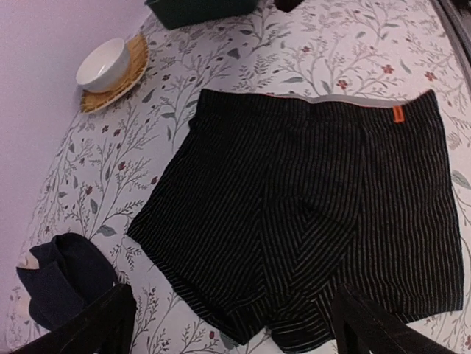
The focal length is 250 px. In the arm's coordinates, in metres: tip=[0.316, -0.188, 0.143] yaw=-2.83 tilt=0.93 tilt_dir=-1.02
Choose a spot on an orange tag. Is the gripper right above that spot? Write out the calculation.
Orange tag: at (398, 110)
Where the gripper would land: (278, 292)
Offset right in the picture ≈ 0.153 m
Offset up in the picture ≈ 0.170 m
Picture right, in the arm's axes = (cos(yaw), sin(yaw)) = (cos(-2.83), sin(-2.83)) = (-0.952, -0.307)
Picture up, in the arm's axes = (-sin(yaw), cos(yaw)) = (0.307, -0.952)
Move = offset right · picture right + offset up · picture up = 0.153 · (-0.952, -0.307) + 0.170 · (0.307, -0.952) = (-0.093, -0.209) m
Target = tip + move = (0.316, -0.188) + (-0.093, -0.209) = (0.223, -0.397) m
Distance to move = √((-0.093)² + (-0.209)²) = 0.229 m
Lined up (within 0.02 m)? 0.229 ≥ 0.02, so no
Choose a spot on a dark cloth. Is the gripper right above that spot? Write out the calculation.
Dark cloth: at (287, 199)
Where the gripper would land: (278, 292)
Offset right in the picture ≈ 0.013 m
Offset up in the picture ≈ 0.088 m
Picture right, in the arm's axes = (cos(yaw), sin(yaw)) = (cos(-2.83), sin(-2.83)) = (-0.952, -0.307)
Picture up, in the arm's axes = (-sin(yaw), cos(yaw)) = (0.307, -0.952)
Move = offset right · picture right + offset up · picture up = 0.013 · (-0.952, -0.307) + 0.088 · (0.307, -0.952) = (0.015, -0.088) m
Target = tip + move = (0.316, -0.188) + (0.015, -0.088) = (0.331, -0.276) m
Distance to move = √(0.015² + (-0.088)²) = 0.089 m
Lined up (within 0.02 m)? 0.089 ≥ 0.02, so no
